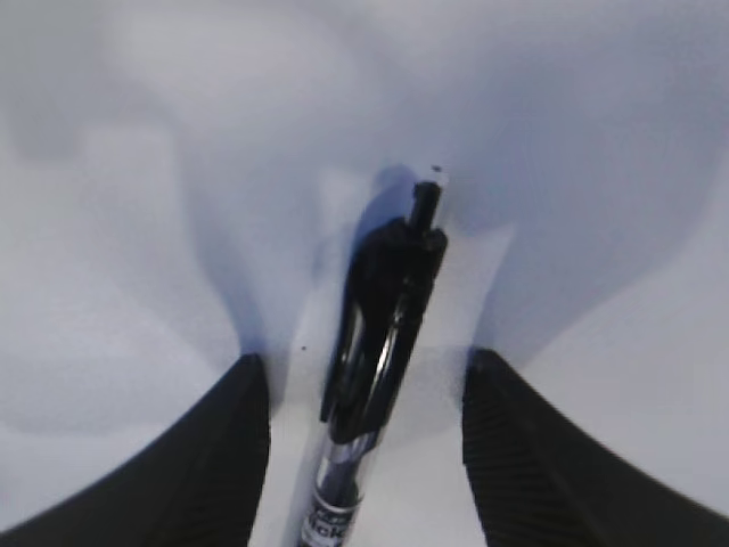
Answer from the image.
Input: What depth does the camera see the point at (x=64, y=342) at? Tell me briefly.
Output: From the viewpoint of this photo, the point at (x=64, y=342) is 0.114 m away.
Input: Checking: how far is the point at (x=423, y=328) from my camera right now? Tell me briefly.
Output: The z-distance from the camera to the point at (x=423, y=328) is 0.116 m.
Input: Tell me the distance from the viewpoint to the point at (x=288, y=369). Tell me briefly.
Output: The camera sees the point at (x=288, y=369) at a depth of 0.119 m.
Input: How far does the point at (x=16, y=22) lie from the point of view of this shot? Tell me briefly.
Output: From where the picture was taken, the point at (x=16, y=22) is about 0.085 m away.
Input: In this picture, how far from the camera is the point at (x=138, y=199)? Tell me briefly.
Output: The point at (x=138, y=199) sits 0.100 m from the camera.
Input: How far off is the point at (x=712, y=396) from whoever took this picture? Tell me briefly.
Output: Relative to the camera, the point at (x=712, y=396) sits at a depth of 0.128 m.
